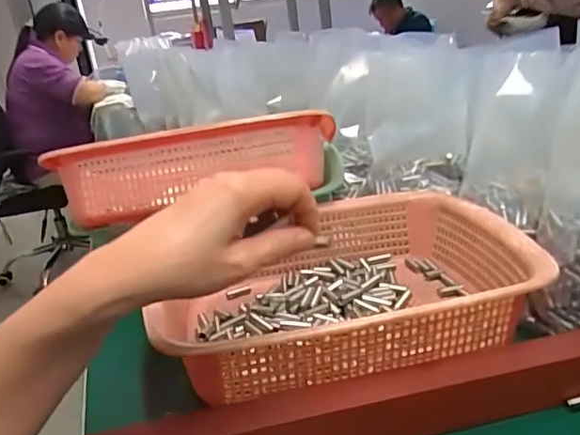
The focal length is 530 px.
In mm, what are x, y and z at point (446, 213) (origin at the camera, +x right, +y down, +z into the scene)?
(152, -4, 509)

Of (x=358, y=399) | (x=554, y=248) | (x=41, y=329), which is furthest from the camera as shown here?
(x=554, y=248)

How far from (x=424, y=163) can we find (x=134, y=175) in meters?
0.297

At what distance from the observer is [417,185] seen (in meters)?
0.557

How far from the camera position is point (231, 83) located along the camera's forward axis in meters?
0.887

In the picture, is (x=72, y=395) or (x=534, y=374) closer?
(x=534, y=374)

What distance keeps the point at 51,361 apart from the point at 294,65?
688 millimetres

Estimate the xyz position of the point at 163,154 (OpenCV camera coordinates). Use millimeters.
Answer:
(-119, -59, 501)

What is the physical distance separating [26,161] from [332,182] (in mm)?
1940

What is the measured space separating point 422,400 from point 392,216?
0.812ft

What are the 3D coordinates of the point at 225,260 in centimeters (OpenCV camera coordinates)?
(-3.3, 2.2, 27.4)

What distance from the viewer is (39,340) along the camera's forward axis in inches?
10.48

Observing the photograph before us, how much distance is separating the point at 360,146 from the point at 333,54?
21.9 centimetres

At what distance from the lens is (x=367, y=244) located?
54.8 centimetres

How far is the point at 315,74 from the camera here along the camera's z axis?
871 mm

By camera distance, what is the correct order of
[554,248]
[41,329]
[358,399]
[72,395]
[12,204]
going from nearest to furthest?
[41,329] < [358,399] < [554,248] < [72,395] < [12,204]

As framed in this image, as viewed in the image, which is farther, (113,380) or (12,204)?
(12,204)

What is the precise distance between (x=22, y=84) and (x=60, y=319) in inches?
85.75

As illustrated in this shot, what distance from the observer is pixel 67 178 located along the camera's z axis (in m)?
0.502

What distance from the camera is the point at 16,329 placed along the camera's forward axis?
0.274 m

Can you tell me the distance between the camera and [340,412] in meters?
0.314

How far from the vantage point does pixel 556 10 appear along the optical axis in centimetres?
146.7

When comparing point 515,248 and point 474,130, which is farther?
point 474,130
